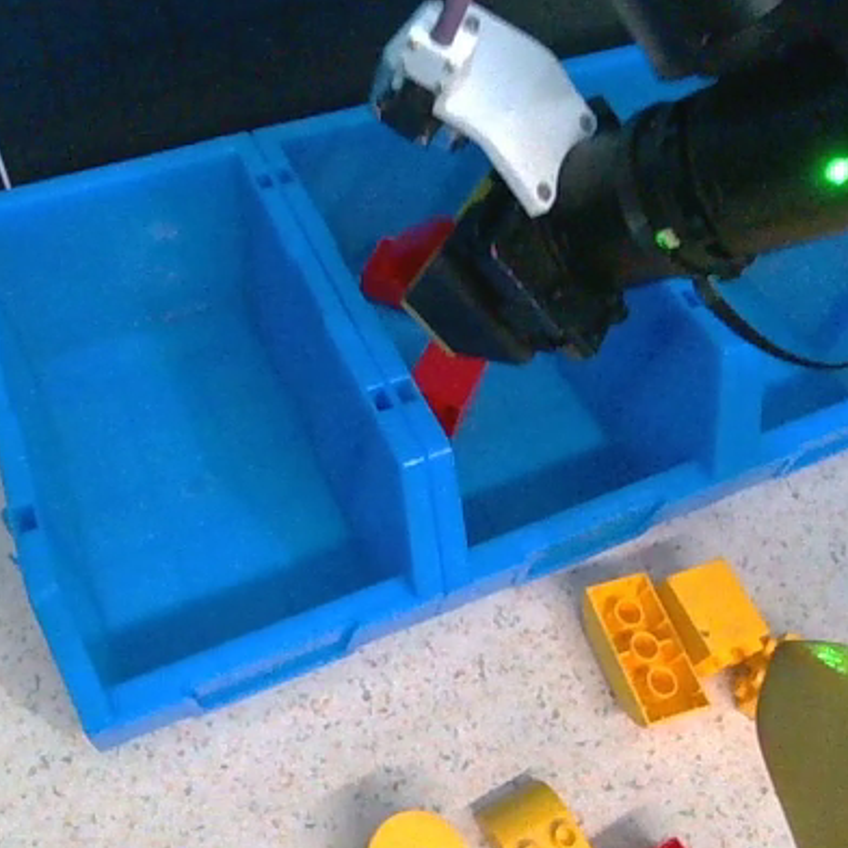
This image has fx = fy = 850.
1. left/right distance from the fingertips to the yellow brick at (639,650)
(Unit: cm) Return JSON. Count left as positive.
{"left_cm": -13.9}
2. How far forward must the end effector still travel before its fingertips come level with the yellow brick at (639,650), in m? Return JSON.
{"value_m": 0.222}
